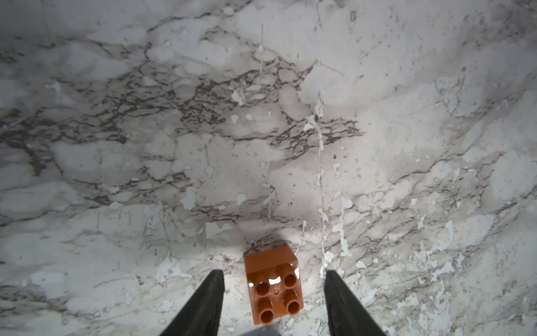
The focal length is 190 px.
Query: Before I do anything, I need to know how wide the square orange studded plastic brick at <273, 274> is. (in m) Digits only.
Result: 0.03
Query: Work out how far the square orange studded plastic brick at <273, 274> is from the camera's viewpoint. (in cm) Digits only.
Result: 11
